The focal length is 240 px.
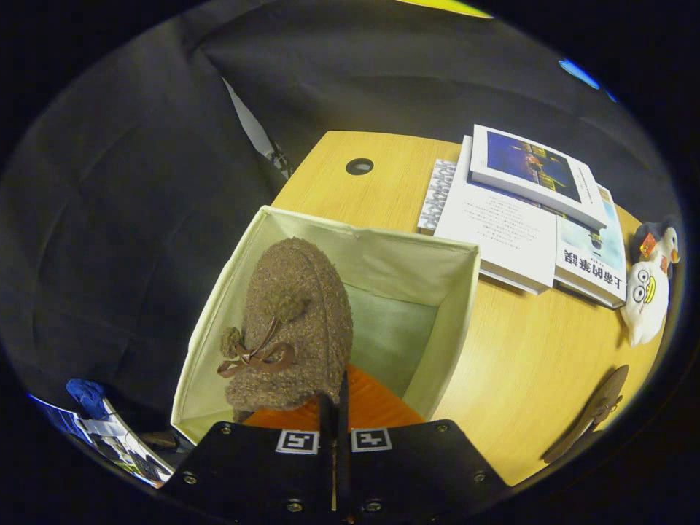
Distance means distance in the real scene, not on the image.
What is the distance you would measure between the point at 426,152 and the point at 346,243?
37.7 cm

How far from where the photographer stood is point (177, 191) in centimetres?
55.4

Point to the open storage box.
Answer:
(445, 320)

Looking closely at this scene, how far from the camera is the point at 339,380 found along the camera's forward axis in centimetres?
10.7

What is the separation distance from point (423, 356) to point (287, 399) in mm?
213

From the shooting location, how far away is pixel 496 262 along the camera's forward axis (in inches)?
9.46

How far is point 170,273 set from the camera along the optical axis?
24.28 inches

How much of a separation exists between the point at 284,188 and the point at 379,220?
9.55 inches

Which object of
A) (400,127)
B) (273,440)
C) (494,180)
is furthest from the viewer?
(400,127)

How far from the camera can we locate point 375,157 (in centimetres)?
47.0

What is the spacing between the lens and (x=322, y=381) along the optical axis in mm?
102

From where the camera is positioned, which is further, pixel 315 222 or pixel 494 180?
pixel 494 180

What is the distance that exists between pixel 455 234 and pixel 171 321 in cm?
87.9

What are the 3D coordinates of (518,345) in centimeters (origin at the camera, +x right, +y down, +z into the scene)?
(23.4, 12.5, 24.9)

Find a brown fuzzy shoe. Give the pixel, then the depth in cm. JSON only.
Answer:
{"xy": [291, 328], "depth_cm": 12.2}

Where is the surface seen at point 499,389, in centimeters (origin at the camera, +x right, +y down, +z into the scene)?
(20.4, 19.0, 23.0)

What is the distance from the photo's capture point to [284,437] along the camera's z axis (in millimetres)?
58

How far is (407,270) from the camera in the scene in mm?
226

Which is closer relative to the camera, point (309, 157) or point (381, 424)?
point (381, 424)
